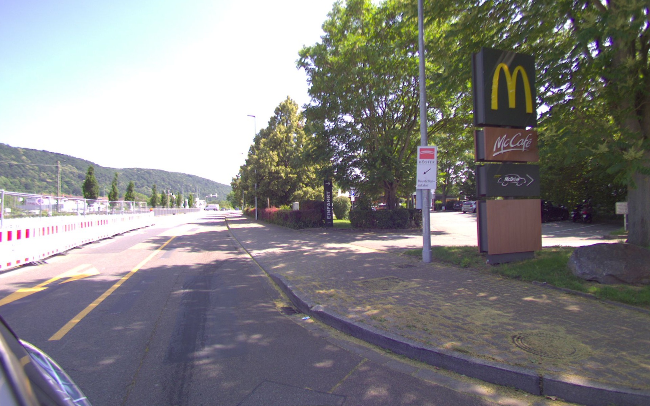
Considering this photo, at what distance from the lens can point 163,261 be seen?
10.0 metres

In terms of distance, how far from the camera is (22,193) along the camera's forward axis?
10123mm

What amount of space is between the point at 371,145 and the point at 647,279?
1273 cm

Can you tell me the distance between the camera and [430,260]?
7.92 meters

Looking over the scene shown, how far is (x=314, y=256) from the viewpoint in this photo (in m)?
9.73

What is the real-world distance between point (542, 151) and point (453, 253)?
9.34 feet

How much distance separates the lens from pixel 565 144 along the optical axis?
21.6 feet

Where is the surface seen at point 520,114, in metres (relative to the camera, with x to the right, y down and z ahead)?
(4.24, -1.79, 7.13)

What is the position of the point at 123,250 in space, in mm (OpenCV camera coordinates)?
(-7350, 1754, 12623)

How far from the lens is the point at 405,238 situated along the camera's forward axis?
47.9 ft

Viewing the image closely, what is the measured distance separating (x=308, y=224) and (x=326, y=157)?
4208 mm

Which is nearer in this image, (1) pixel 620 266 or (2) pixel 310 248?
(1) pixel 620 266

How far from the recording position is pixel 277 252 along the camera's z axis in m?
11.2

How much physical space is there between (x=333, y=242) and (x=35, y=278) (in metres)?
8.97

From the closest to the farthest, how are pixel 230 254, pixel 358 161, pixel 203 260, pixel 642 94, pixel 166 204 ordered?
pixel 642 94 < pixel 203 260 < pixel 230 254 < pixel 358 161 < pixel 166 204

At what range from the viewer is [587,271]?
5.39 meters

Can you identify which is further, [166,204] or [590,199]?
[166,204]

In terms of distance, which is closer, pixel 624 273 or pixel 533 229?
pixel 624 273

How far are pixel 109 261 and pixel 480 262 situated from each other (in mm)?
9994

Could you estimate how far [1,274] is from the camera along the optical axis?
26.1ft

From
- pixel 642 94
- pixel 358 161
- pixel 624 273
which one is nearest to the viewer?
pixel 624 273

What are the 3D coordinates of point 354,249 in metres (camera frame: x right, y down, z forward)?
(1.12, 1.50, 11.02)

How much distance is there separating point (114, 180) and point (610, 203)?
49.6m
